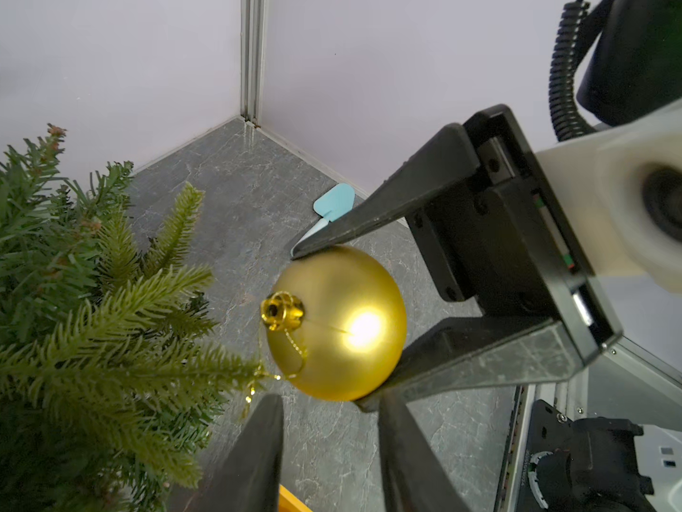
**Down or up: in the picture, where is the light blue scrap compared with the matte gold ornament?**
up

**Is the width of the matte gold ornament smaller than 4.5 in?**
yes

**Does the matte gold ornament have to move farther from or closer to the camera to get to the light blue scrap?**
farther

